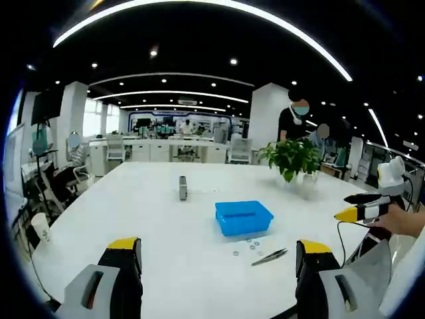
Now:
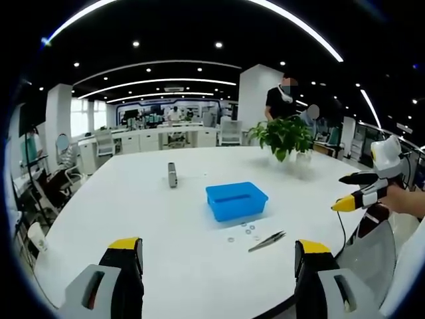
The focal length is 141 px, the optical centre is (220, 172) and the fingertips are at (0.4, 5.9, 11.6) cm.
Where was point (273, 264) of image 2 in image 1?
[274, 279]
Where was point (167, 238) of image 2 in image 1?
[174, 248]
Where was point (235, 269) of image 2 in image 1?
[237, 281]
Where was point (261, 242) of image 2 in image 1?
[264, 257]
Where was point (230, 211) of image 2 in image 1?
[237, 226]
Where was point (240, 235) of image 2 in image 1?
[245, 250]
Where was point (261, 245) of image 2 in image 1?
[264, 260]
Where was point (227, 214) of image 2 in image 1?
[233, 229]
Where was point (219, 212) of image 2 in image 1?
[226, 228]
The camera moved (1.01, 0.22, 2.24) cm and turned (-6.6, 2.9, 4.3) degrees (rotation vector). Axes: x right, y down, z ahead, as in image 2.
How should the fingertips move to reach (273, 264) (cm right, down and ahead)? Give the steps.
Match in image 1: (274, 279)
Lens distortion: too large to triangulate
Estimated depth ≈ 24.2 cm
Right of the camera ≈ 11.4 cm
Down from the camera ≈ 20.0 cm
Offset = (right, down, depth) - fingertips = (11.4, 20.0, 24.2) - (0.4, 5.9, 11.6) = (11.0, 14.1, 12.6) cm
If I closed now, would that point be between the fingertips? no
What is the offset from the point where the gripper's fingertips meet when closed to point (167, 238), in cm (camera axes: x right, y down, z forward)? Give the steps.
Match in image 1: (174, 248)
Lens distortion: too large to triangulate
Estimated depth ≈ 30.0 cm
Right of the camera ≈ -13.0 cm
Down from the camera ≈ 16.2 cm
Offset = (right, down, depth) - fingertips = (-13.0, 16.2, 30.0) - (0.4, 5.9, 11.6) = (-13.4, 10.3, 18.4) cm
If I closed now, would that point be between the fingertips? no
